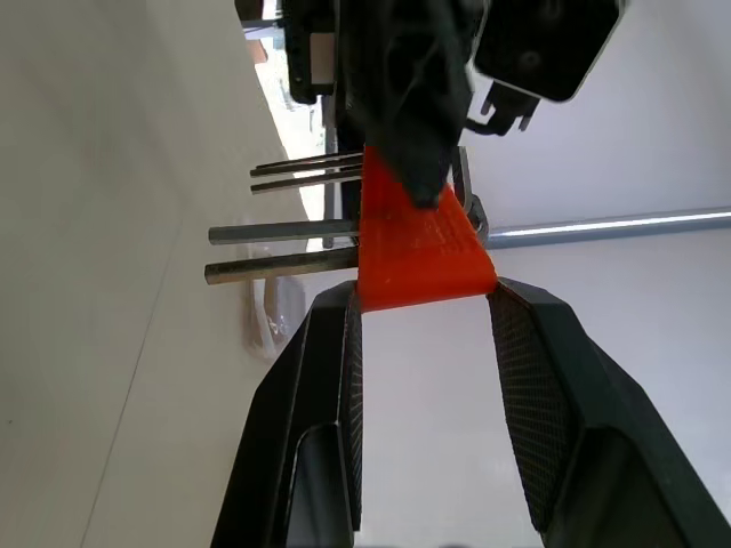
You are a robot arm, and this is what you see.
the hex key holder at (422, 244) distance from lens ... 9.9 cm
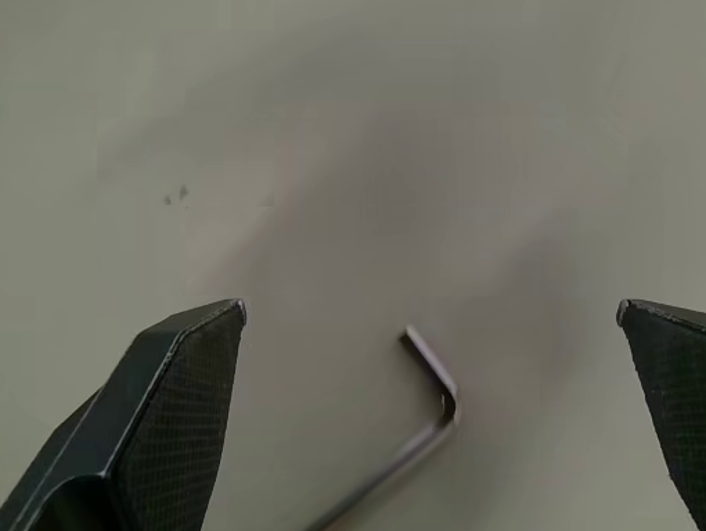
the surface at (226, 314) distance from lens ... 9.4 cm
